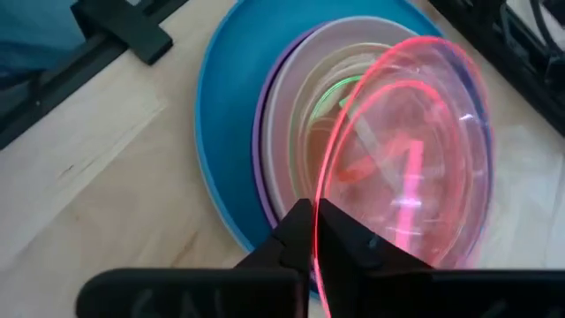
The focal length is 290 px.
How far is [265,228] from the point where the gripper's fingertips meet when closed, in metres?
0.079

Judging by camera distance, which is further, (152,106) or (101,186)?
(152,106)

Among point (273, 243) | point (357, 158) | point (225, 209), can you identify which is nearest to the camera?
point (273, 243)

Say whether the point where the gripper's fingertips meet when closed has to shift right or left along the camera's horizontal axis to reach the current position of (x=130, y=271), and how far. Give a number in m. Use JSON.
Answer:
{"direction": "left", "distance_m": 0.029}

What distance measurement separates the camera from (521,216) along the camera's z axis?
29.4 centimetres

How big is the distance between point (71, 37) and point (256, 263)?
0.206 metres

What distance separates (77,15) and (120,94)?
0.060m

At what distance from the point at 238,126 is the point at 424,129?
11.5 cm

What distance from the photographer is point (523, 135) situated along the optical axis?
0.326 meters

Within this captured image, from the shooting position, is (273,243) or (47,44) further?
(47,44)

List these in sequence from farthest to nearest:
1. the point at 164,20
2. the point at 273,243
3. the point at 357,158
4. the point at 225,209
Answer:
the point at 164,20, the point at 225,209, the point at 357,158, the point at 273,243

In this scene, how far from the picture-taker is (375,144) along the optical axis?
5.97 inches

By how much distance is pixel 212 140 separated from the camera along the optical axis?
0.179 m

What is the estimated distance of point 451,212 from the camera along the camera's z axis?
0.176 meters

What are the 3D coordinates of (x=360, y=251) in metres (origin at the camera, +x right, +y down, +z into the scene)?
(0.018, 0.021, 0.065)

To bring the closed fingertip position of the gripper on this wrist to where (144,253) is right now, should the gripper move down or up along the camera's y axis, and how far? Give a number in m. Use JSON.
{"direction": "down", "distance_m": 0.036}

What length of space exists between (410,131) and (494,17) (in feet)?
0.843

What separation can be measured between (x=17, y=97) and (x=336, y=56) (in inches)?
7.47

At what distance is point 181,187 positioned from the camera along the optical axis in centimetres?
18.3

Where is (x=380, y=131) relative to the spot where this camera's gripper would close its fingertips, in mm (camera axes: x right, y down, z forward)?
(41, -34, 43)

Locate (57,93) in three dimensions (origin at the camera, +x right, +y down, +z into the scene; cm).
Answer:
(-13.6, -4.0, 17.0)

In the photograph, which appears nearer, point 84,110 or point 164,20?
point 84,110

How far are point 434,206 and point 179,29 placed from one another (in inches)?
8.29

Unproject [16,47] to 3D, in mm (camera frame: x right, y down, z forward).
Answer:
(-161, -68, 170)

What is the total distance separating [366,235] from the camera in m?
0.074

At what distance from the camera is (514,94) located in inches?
13.33

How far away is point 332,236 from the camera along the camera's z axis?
0.078 meters
